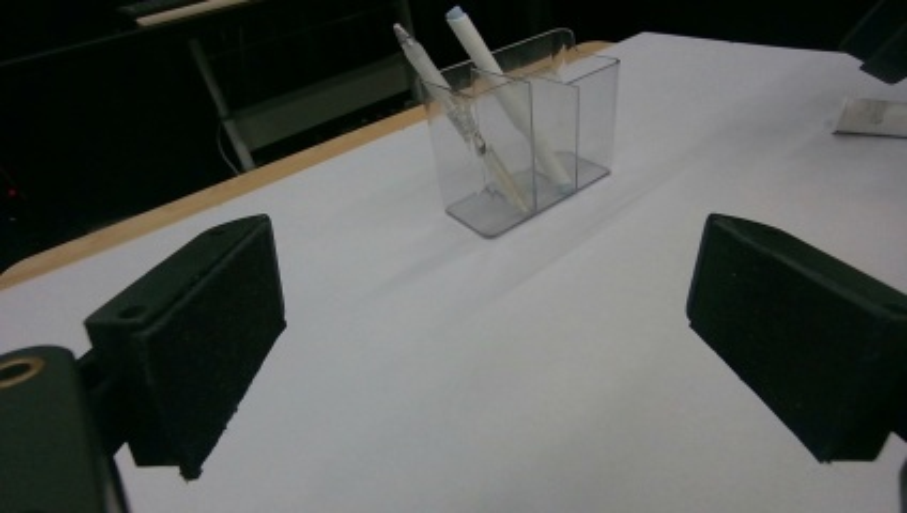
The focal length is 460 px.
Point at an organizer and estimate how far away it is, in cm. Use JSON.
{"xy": [520, 122], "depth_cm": 28.8}
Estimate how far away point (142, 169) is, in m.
1.618
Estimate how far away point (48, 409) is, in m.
0.049
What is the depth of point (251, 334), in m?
0.083
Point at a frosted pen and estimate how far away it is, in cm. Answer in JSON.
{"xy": [467, 35], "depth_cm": 30.0}
